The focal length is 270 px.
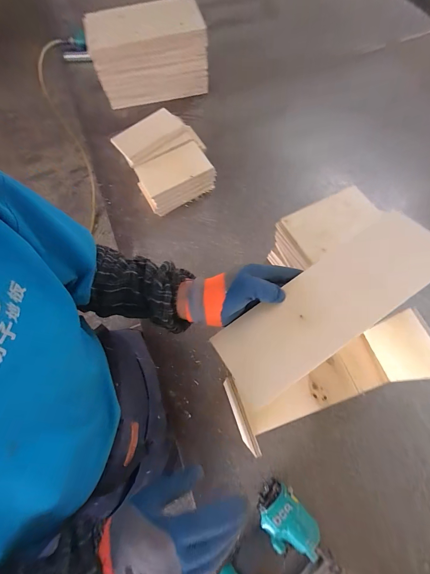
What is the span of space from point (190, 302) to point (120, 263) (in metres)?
0.13

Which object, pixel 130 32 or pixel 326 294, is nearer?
pixel 326 294

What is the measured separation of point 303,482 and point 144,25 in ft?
4.16

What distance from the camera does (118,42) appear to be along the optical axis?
0.87m

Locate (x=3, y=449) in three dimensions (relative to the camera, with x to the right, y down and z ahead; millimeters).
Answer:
(-176, 135, 226)

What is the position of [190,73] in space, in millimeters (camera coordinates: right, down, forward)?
(-81, -706, 894)

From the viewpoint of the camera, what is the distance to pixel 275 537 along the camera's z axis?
0.48m

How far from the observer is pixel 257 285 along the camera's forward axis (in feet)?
1.22

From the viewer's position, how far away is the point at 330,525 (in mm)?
508

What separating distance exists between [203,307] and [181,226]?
1.428 feet

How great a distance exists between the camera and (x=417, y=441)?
1.817ft

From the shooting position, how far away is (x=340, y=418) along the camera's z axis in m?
0.57

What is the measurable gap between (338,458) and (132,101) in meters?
1.21

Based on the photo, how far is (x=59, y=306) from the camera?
0.30 m

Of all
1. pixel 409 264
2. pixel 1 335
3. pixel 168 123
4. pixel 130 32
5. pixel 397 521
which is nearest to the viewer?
pixel 1 335

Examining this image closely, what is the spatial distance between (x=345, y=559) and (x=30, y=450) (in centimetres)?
57.7

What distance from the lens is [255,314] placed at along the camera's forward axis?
15.62 inches

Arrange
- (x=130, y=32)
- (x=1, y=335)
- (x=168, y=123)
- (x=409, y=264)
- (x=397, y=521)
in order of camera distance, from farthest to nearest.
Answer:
(x=130, y=32), (x=168, y=123), (x=397, y=521), (x=409, y=264), (x=1, y=335)

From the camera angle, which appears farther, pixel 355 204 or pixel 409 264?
pixel 355 204

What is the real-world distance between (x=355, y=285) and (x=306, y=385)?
0.975 ft

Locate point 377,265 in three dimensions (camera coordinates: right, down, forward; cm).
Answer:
(22.4, -2.9, 37.5)

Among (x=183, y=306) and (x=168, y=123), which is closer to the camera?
(x=183, y=306)

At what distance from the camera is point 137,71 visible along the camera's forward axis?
90.1 cm
